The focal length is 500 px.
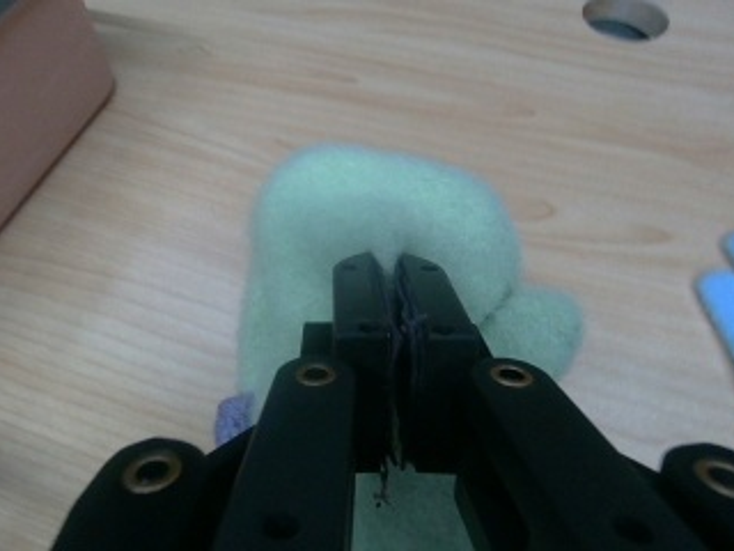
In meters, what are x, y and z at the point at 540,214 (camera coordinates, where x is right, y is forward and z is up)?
(0.079, 0.235, 0.028)

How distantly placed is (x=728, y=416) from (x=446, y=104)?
7.41 inches

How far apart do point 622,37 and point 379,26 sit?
14.5cm

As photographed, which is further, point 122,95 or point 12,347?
point 122,95

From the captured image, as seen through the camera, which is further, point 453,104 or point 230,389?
point 453,104

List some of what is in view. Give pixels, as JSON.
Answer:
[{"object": "green glove", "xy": [365, 230]}]

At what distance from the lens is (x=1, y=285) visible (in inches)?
8.20

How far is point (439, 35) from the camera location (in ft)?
1.000

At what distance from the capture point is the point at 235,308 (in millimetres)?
206

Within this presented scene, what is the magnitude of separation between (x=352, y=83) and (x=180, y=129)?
0.323 feet

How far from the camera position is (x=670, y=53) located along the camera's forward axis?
29.7 centimetres

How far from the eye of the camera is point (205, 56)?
0.958ft

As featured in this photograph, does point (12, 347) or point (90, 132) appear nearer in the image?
point (12, 347)

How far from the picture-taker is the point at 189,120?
10.38 inches

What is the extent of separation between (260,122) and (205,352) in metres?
0.132

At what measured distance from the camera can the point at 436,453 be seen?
0.078 metres

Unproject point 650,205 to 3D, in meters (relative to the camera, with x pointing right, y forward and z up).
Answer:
(0.130, 0.238, 0.032)

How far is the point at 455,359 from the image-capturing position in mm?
75
